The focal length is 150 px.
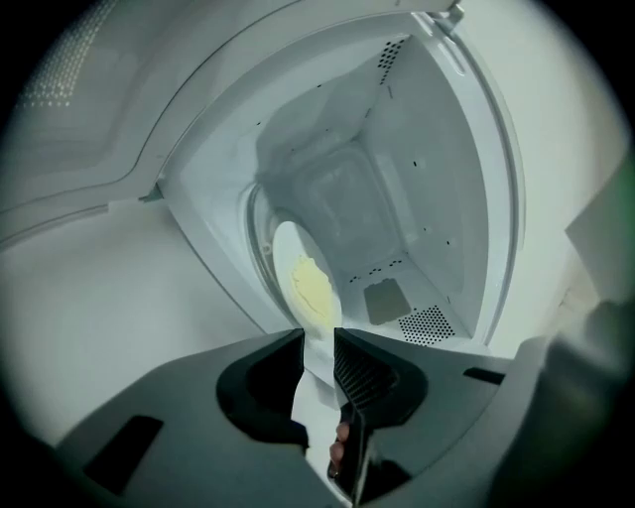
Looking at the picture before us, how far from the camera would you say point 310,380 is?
0.585 feet

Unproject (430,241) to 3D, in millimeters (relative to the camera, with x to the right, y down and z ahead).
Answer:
(181, -21, 206)

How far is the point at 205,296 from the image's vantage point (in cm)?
11.4

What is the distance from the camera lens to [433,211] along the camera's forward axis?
0.168m

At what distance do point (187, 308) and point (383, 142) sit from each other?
30.2 cm

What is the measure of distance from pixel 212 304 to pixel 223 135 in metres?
0.134

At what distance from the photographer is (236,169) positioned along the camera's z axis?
12.9cm

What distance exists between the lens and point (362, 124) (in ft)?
0.589

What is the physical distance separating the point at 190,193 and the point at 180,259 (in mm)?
57

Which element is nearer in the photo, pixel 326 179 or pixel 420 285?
pixel 420 285

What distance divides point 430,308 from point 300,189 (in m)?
0.309

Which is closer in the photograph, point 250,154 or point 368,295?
point 250,154

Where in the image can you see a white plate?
(285, 260)

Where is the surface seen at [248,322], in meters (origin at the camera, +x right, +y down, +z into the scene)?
(-0.071, 0.071, 0.142)

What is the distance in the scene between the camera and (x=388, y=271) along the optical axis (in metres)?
0.304

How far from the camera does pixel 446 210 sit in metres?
0.138

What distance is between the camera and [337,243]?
32.9 centimetres

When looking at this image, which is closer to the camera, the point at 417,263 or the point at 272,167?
the point at 272,167
